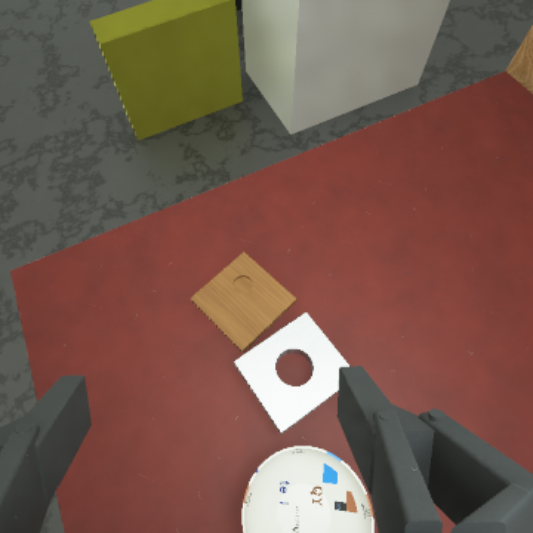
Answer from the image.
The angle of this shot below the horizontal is 63 degrees.
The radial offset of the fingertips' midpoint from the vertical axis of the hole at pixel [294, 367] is 8.3 cm.
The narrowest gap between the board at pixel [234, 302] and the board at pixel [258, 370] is 0.7 cm.
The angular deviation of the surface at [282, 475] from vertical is 56 degrees.
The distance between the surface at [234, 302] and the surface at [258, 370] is 8.3 cm.
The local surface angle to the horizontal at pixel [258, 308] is 0 degrees.
